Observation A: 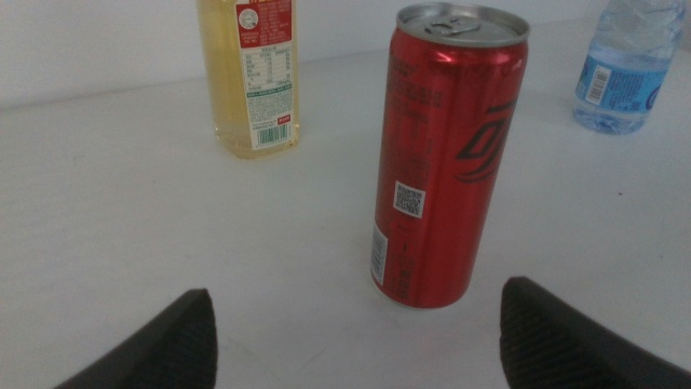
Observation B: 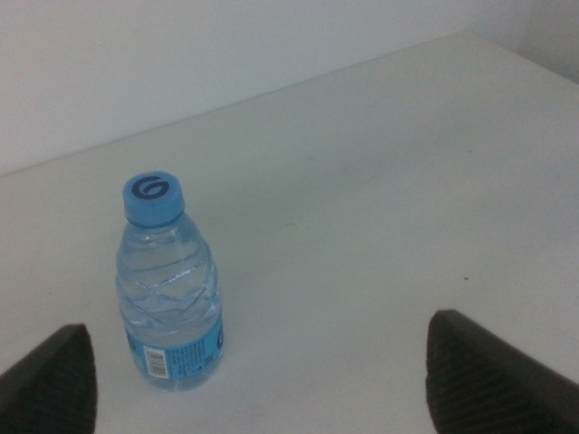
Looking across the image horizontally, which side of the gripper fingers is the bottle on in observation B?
left
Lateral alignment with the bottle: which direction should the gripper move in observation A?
right
